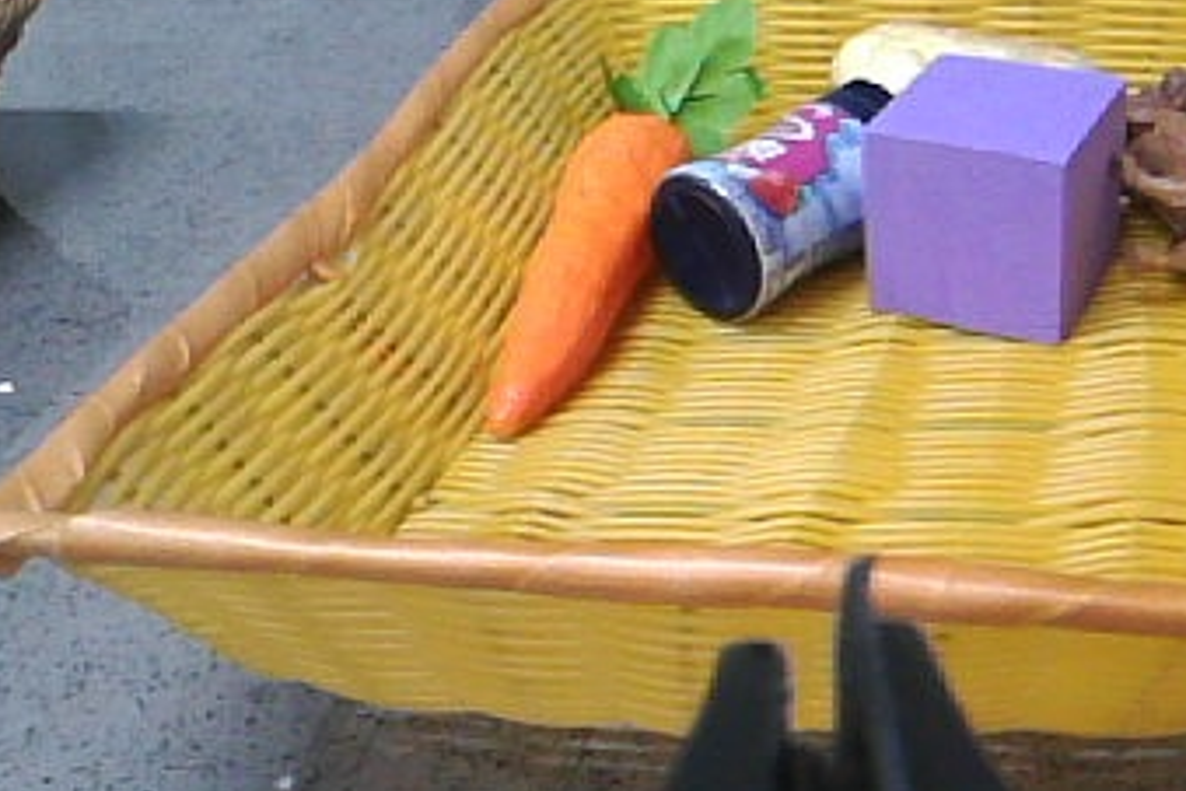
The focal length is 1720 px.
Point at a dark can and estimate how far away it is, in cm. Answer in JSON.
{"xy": [760, 208], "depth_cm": 49.2}
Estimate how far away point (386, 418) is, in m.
0.439
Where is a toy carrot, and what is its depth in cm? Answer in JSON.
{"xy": [586, 246], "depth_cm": 49.8}
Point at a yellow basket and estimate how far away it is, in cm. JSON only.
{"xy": [841, 421], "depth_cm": 45.9}
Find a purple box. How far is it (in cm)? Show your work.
Position in the image: (988, 190)
Edge pixels: (986, 332), (999, 59)
Apparent span = √((999 - 986)² + (332 - 59)²) = 273 px
Actual span ≈ 8.1 cm
Distance from the camera = focal length · actual span / apparent span = 1720 · 8.1 / 273 = 51.0 cm
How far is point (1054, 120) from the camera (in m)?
0.479
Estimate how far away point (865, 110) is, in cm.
52.7
